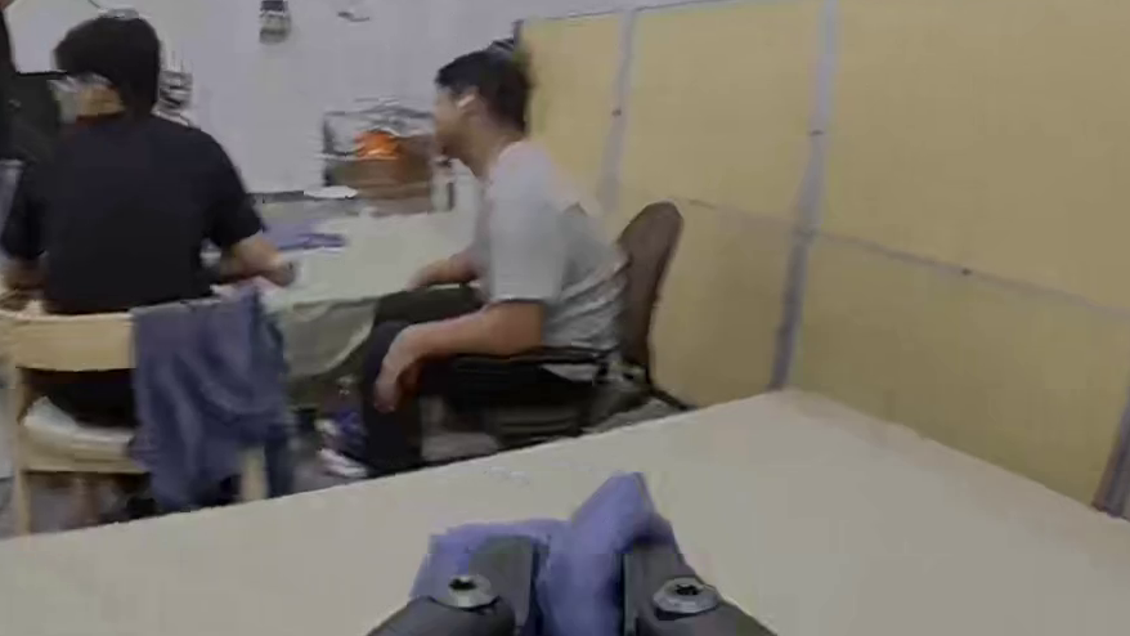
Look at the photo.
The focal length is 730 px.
### How long do you think the shirt seen at (545, 247) is?
(A) 1.5 feet
(B) 2.6 feet
A

